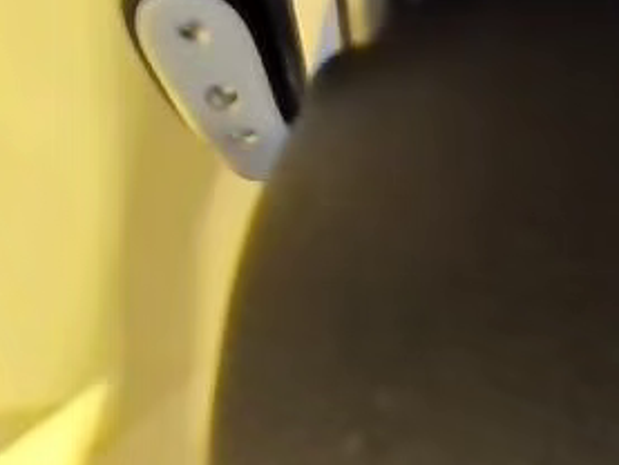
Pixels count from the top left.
(1) What distance is the spot at (27, 231) from the camera at?
Solution: about 0.185 m
(2) distance the spot at (5, 349) and the spot at (548, 39)
Solution: about 0.162 m
(3) For the log: distance between the spot at (481, 137) and the spot at (27, 231)?
Solution: about 0.148 m
(4) how about the spot at (56, 7), is it farther than 0.3 m from the camera
Write 1 for yes and 0 for no.
Solution: 0
